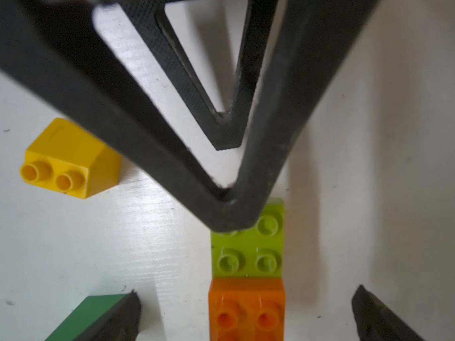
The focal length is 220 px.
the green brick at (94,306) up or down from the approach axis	Down.
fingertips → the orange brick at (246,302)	7 mm.
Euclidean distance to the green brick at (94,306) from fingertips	114 mm.
